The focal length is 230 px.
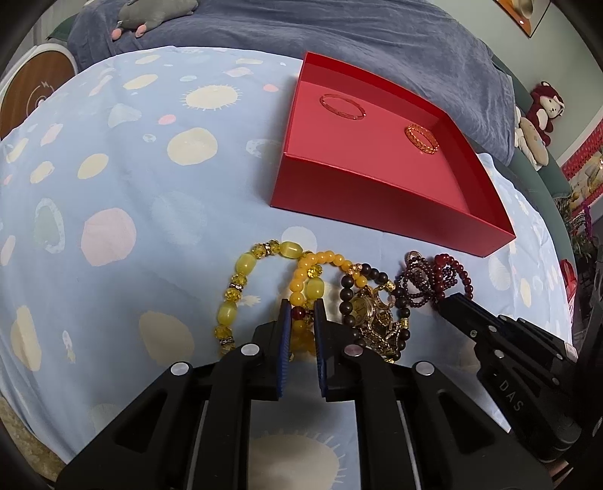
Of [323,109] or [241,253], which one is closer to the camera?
[241,253]

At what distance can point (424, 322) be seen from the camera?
15.0 cm

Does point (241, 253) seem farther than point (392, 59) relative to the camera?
No

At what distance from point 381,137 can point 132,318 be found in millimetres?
297

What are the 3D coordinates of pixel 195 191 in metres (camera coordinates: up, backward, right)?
(0.038, -0.149, -0.075)

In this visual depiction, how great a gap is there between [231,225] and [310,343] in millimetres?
87

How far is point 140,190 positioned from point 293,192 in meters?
0.114

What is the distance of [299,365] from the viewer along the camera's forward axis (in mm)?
117

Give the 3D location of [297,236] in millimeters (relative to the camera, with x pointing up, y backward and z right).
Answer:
(6, -154, -3)

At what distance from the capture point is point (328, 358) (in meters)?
0.075

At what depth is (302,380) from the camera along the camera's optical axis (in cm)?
11.3

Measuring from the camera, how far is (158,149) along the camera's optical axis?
15.7 cm

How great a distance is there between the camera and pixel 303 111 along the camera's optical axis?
9.00 inches

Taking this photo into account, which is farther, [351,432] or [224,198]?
[224,198]

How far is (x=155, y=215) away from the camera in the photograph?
13.2 centimetres

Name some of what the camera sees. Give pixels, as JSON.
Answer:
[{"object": "yellow bead bracelet", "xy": [302, 287]}]

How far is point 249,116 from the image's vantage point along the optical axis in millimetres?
203

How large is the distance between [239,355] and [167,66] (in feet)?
1.307
